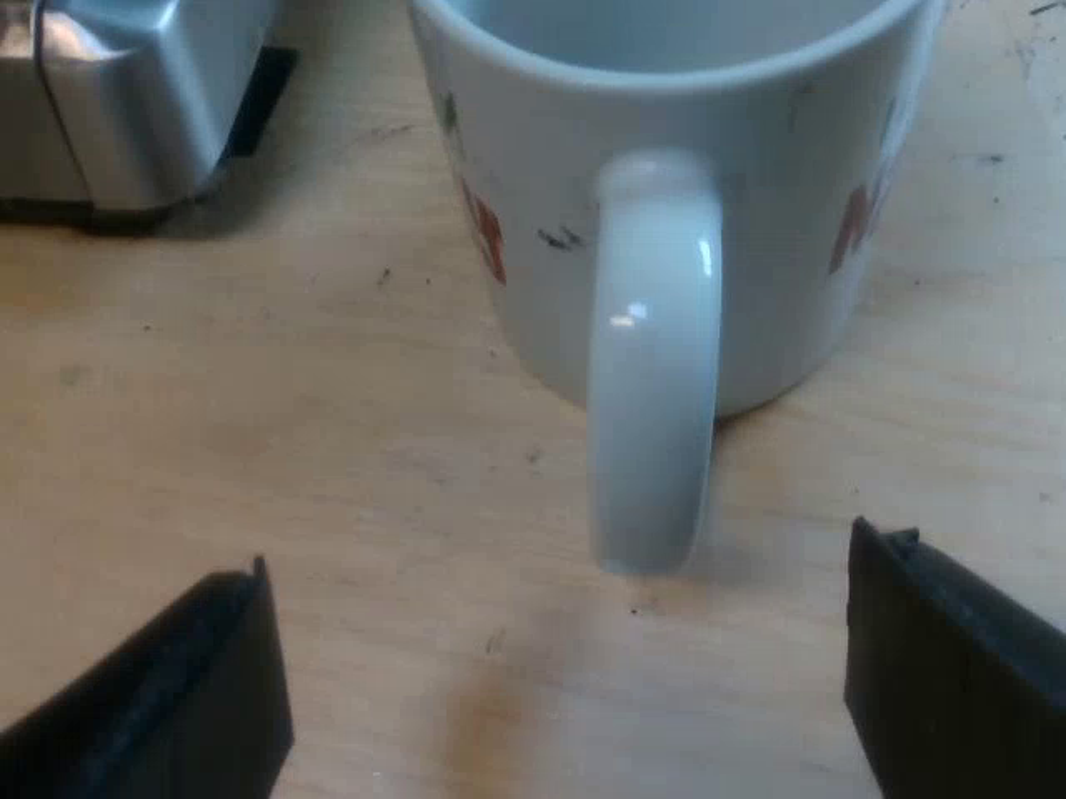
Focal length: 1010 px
How long do you think the loop handle is, in m? A rough figure will do.

0.06 m.

Estimate the camera's range to the loop handle. Use m. A rough figure will do.

0.13 m.

Give the depth of the mug relative to the camera. Use m. A rough figure will do.

0.13 m.

